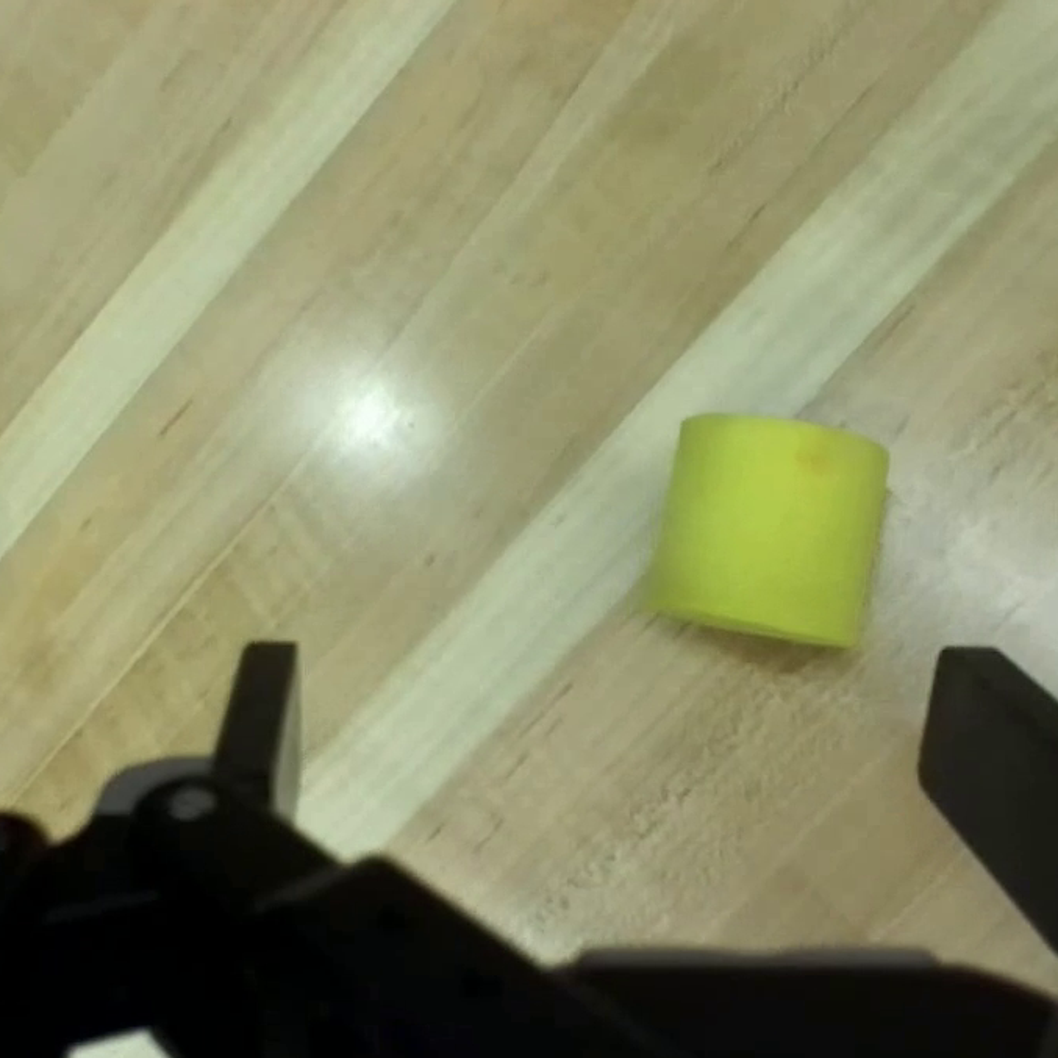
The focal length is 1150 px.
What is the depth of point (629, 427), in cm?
24.7
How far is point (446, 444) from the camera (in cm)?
26.5
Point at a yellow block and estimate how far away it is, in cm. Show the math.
Location: (775, 482)
Edges: (665, 506), (875, 546)
Size in pixels = sqrt((875 - 665)^2 + (546 - 506)^2) = 214 px
Actual size: about 3.7 cm
Distance from the camera = focal length * actual size / size in pixels = 1150 * 3.7 / 214 = 19.9 cm
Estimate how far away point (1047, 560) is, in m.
0.21
